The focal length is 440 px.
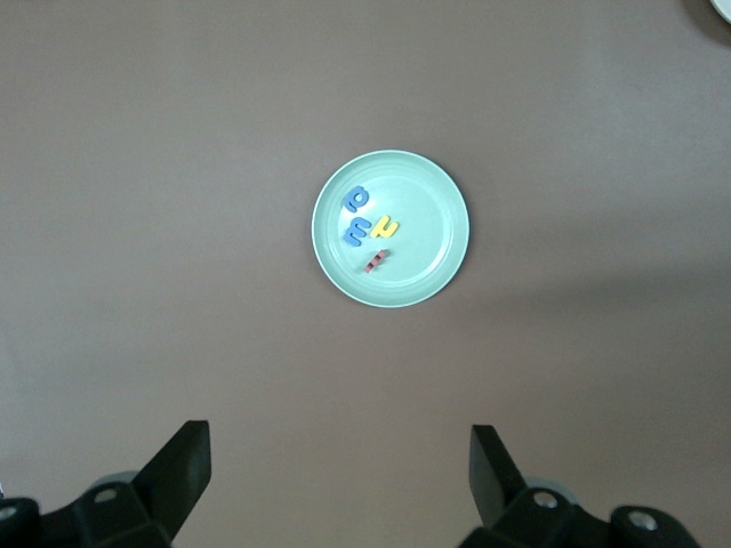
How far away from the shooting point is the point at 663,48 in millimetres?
517

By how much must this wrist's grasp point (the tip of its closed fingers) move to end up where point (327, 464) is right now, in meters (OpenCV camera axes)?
(-0.051, 0.209, 0.482)

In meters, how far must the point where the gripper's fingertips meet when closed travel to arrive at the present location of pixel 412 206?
0.444

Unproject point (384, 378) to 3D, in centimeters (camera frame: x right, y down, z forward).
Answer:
(2.1, 13.9, 61.8)

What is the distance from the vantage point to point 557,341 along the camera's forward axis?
1.921ft

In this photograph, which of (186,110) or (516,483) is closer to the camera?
(516,483)

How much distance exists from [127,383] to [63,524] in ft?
2.104

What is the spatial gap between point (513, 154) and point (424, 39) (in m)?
0.180

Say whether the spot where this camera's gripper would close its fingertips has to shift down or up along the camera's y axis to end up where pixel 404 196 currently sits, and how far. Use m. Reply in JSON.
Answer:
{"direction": "up", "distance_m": 0.168}

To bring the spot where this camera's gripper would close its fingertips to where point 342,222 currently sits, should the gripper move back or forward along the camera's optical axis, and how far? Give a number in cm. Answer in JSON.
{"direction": "forward", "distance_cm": 42.1}

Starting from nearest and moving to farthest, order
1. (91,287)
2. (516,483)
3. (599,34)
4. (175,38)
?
(516,483), (599,34), (175,38), (91,287)

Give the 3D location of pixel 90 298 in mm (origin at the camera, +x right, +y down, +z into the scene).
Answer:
(-409, 29, 646)

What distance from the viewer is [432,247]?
57.8cm

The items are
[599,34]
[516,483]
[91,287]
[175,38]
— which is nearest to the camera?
[516,483]

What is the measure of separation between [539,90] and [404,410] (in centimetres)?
45.3

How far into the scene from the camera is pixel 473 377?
60.5 centimetres

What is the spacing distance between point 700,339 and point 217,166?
2.214ft

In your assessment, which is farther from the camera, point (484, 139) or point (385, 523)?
point (385, 523)

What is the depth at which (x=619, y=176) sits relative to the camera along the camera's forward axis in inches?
21.45

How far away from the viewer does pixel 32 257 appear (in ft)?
2.116

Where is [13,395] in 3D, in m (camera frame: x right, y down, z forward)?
(-0.556, 0.182, 0.686)

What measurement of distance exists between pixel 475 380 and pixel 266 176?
396 millimetres

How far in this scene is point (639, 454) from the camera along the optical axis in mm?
599

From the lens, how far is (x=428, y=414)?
619 mm

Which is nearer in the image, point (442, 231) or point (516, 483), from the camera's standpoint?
point (516, 483)

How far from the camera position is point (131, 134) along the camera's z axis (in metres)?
0.601

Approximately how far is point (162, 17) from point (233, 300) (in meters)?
0.384
